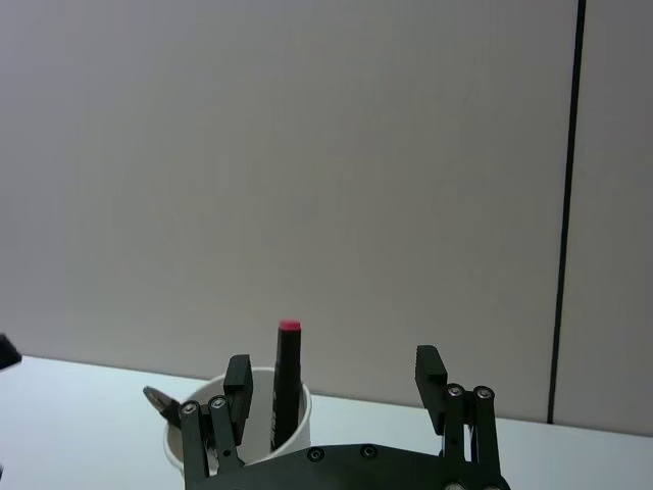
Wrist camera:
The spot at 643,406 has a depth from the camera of thirty-one centimetres.
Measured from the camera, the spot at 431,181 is thirty centimetres away.
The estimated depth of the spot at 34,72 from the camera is thirty-seven centimetres.
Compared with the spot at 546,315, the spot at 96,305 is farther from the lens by sixteen centimetres.
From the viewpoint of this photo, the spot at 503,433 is thirty-four centimetres away.
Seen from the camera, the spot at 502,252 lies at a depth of thirty centimetres.
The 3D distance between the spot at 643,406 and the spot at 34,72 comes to sixty centimetres.
